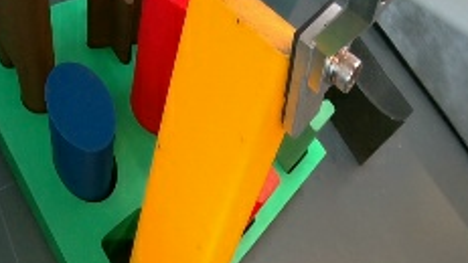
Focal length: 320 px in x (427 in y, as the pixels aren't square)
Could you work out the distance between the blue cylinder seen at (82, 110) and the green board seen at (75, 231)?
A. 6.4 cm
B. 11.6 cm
A
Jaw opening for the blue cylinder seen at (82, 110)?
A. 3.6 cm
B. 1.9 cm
A
